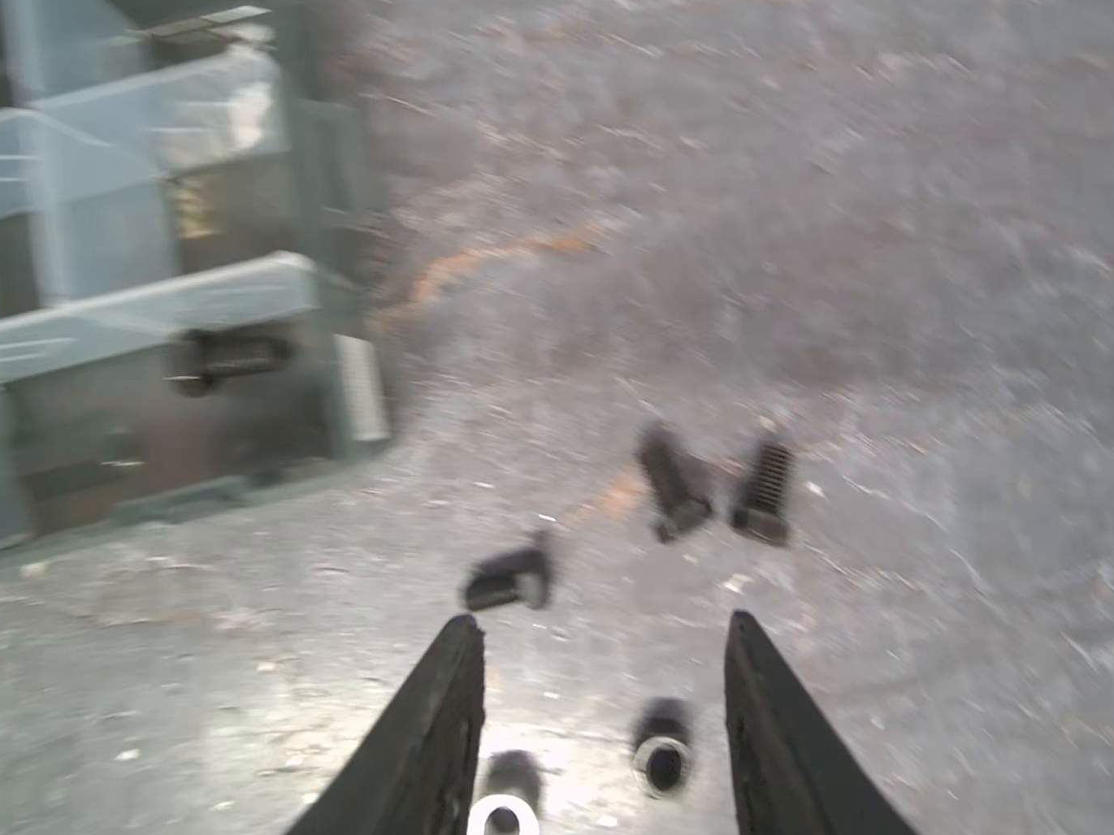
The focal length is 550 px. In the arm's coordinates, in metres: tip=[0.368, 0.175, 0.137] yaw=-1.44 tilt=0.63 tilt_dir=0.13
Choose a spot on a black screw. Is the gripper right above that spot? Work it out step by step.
Black screw: at (760, 511)
Spot straight below the gripper: (595, 532)
Error right in the picture ≈ 0.062 m
Error up in the picture ≈ 0.009 m
Picture right, in the arm's axes = (cos(yaw), sin(yaw)) = (cos(-1.44), sin(-1.44)) = (0.130, -0.991)
Picture up, in the arm's axes = (-sin(yaw), cos(yaw)) = (0.991, 0.130)
Move = error right * picture right + error up * picture up = 0.062 * (0.130, -0.991) + 0.009 * (0.991, 0.130) = (0.017, -0.060) m
Target = tip + move = (0.368, 0.175) + (0.017, -0.060) = (0.385, 0.115) m
Length of the move = sqrt(0.017^2 + (-0.060)^2) = 0.062 m
Lined up (within 0.02 m)? 0.062 >= 0.02, so no
